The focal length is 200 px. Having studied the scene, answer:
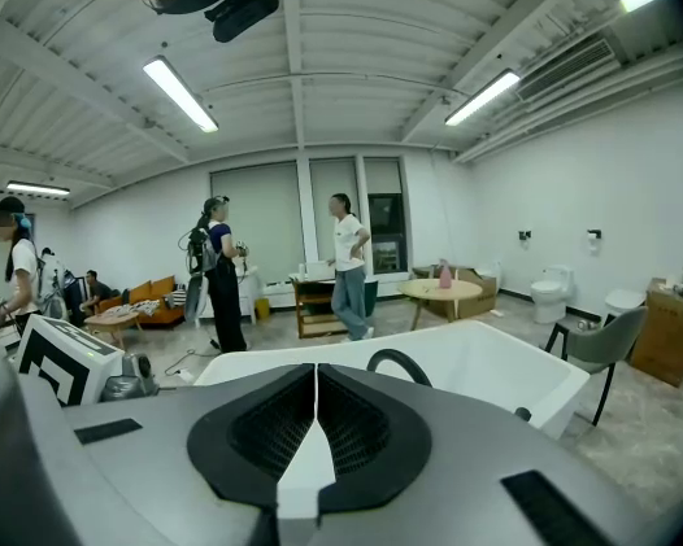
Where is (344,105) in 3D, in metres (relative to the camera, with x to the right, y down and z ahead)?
(0.090, -2.132, 2.067)

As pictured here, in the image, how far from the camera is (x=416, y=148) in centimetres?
311.8

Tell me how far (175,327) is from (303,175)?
121.31 inches

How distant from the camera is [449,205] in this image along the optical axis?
10.837 ft

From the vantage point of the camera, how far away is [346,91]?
70.44 inches

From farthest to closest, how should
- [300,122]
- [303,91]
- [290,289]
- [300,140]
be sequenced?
[290,289]
[300,140]
[300,122]
[303,91]

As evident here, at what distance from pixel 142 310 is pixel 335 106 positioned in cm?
398.5

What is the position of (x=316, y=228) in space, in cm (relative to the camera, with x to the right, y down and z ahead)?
(-40.1, -70.9, 309.4)

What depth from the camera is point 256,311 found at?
9.008 ft

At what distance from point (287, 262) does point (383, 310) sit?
167.9 centimetres

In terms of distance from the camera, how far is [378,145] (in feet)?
9.863

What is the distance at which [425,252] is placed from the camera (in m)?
3.320

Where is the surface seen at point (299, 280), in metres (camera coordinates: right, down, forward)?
(-0.470, 0.089, 2.166)

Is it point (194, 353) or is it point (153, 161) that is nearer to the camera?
point (194, 353)

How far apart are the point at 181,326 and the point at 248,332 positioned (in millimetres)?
1244

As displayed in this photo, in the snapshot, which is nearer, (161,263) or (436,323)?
(436,323)

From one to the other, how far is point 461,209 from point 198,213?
461.6 centimetres

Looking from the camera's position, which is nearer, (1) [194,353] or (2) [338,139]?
(1) [194,353]

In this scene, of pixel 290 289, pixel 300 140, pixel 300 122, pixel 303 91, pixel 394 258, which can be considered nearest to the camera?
pixel 303 91

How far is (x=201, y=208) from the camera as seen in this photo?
103.59 inches

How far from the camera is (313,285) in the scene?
2.327m

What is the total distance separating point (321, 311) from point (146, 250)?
326.2 cm

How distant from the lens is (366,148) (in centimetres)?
298.0
